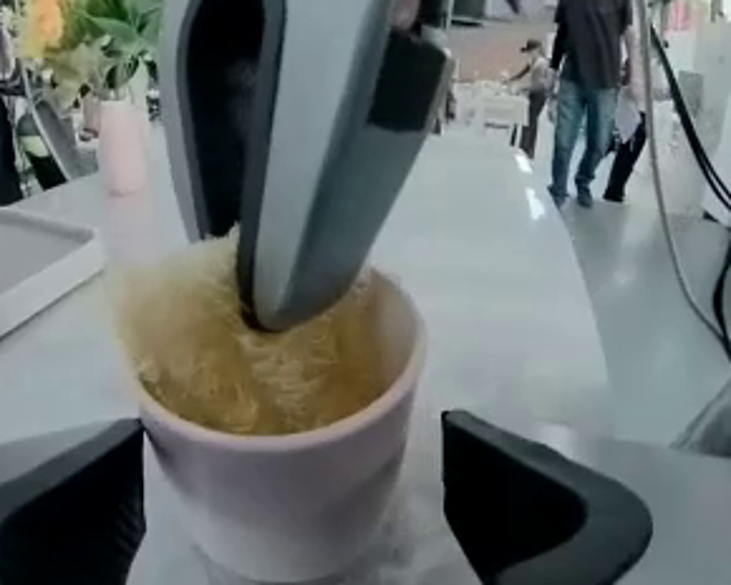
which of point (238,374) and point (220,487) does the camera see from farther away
point (238,374)
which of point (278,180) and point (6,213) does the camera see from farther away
point (6,213)
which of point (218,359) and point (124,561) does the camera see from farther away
point (218,359)
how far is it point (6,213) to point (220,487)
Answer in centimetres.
44.2
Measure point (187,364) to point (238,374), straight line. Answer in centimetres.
1.6
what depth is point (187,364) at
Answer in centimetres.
10.6
